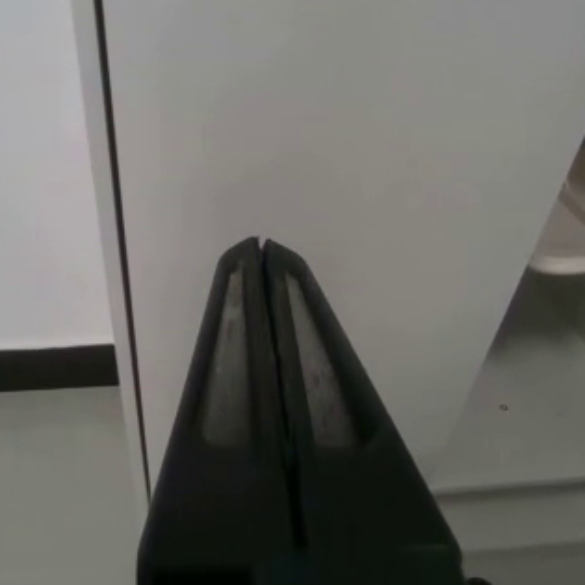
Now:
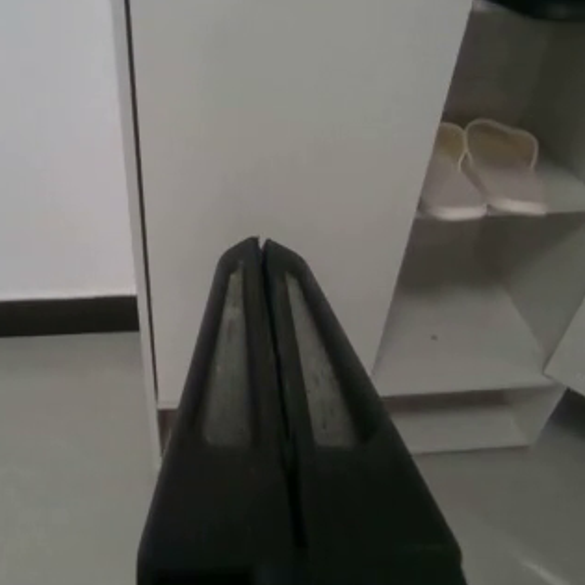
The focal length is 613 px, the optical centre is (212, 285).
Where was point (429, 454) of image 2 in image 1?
[491, 551]
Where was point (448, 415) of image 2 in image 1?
[514, 499]
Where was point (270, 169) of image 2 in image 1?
[310, 215]
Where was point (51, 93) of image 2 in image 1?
[6, 96]
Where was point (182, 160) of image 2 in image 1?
[176, 203]
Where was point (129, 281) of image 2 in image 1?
[106, 325]
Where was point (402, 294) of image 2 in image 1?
hidden
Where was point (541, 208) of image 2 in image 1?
out of view
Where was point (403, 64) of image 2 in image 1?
[533, 50]
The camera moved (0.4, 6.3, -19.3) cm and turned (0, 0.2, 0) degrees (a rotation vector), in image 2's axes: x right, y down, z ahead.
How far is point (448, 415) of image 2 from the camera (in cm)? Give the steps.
Same point in image 1: (514, 499)
Lens distortion: small
Corrected for the turn = (514, 499) rotated by (0, -0.2, 0) degrees = (511, 499)
Shift in y = 499 - 415 = 84 px
Pixels from centre = 499 - 285 = 214 px
Depth = (focal length × move down - pixels from centre × move ahead) / shift = (613 × 6.3 - 214 × (-19.3)) / 84 = (3861.9 - (-4130.2)) / 84 = 7992.1 / 84 = 95.1 cm
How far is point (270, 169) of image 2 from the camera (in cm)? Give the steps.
Same point in image 1: (310, 215)
Lens distortion: small
Corrected for the turn = (310, 215) rotated by (0, -0.2, 0) degrees = (308, 215)
Shift in y = 215 - 169 = 46 px
Pixels from centre = 215 - 285 = -70 px
Depth = (focal length × move down - pixels from centre × move ahead) / shift = (613 × 6.3 - (-70) × (-19.3)) / 46 = (3861.9 - 1351) / 46 = 2510.9 / 46 = 54.6 cm
